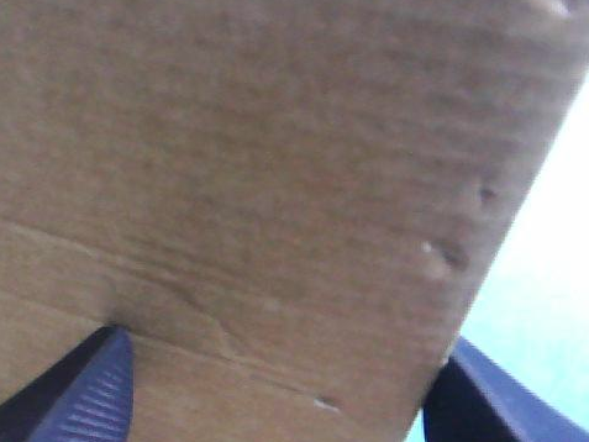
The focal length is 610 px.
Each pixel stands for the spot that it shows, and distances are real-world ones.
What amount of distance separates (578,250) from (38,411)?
28.7 cm

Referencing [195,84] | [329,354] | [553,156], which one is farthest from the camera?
[553,156]

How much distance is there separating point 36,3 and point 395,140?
4.8cm

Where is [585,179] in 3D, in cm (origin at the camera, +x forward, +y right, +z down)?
(35.5, 16.5, -2.4)

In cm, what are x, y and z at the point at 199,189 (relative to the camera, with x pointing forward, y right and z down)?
(8.9, -1.4, -0.5)

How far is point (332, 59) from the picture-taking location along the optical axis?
0.073 m

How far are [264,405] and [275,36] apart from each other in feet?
0.244

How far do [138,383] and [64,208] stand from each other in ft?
0.148

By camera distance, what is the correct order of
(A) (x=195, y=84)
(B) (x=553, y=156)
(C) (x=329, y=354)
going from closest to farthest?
(A) (x=195, y=84)
(C) (x=329, y=354)
(B) (x=553, y=156)

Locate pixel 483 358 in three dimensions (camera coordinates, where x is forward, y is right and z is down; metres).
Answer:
(0.108, 0.033, 0.024)

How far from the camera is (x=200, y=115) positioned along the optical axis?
8.2cm

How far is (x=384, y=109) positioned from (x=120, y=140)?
3.8cm

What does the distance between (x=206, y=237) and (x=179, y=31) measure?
33mm

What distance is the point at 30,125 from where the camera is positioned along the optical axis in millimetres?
88

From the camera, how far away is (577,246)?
0.312 metres

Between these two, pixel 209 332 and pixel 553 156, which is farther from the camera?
pixel 553 156

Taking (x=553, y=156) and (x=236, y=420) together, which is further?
(x=553, y=156)

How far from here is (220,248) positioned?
0.313 feet

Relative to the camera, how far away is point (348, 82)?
0.242 feet

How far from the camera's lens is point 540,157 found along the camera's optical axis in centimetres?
7.5

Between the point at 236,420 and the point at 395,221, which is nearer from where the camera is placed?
the point at 395,221

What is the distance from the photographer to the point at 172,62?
0.078m

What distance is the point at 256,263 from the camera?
0.313 feet
